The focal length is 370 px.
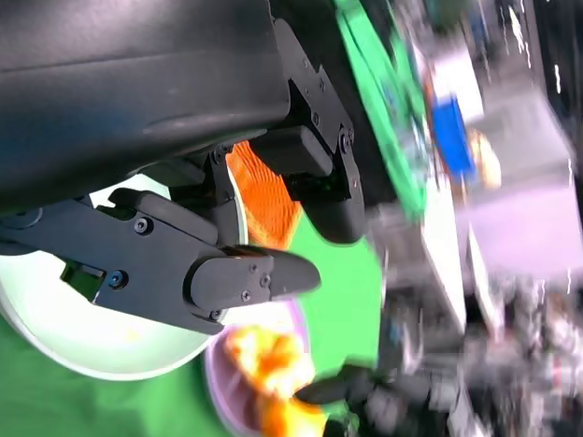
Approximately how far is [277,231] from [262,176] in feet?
0.322

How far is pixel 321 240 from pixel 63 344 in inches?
18.76

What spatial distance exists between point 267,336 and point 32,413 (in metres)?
0.236

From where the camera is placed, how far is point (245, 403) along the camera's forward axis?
432 millimetres

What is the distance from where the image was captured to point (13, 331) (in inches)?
10.61

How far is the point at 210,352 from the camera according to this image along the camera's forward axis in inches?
15.41

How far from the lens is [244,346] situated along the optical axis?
0.413m

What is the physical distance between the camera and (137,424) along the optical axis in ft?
1.080

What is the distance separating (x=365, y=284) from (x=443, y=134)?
588mm

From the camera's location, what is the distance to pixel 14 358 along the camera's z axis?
10.45 inches

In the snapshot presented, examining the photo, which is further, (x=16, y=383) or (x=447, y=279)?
(x=447, y=279)

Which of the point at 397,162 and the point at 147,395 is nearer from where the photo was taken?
the point at 147,395

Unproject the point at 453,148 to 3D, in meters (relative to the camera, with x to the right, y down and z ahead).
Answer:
(0.504, -0.216, 1.127)

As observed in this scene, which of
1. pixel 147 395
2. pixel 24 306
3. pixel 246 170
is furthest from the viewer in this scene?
pixel 246 170

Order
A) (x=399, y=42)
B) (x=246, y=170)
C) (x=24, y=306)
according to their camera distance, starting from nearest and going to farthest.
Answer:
(x=24, y=306)
(x=246, y=170)
(x=399, y=42)

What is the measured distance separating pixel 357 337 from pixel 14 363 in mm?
581

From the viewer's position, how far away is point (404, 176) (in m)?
1.081

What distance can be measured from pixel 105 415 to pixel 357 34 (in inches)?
37.21

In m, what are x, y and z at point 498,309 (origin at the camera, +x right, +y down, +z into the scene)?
(1.547, 0.682, 2.686)

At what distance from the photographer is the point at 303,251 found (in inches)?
24.45

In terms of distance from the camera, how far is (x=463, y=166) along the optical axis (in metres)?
1.151

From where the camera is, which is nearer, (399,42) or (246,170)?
(246,170)

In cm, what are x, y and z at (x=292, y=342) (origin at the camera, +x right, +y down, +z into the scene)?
(0.2, 14.7, 43.6)
